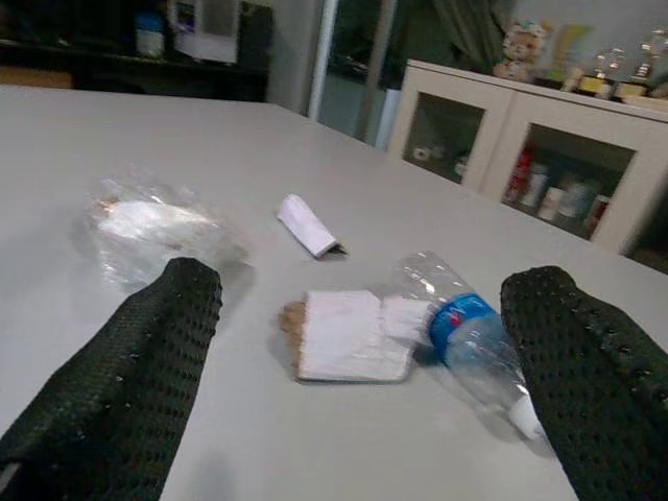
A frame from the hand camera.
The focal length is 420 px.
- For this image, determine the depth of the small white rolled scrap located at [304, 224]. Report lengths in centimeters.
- 42.5 cm
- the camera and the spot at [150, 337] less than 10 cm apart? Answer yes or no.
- yes
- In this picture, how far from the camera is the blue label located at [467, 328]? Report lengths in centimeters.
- 26.1 cm
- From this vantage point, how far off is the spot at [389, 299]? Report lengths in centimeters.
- 29.5 cm
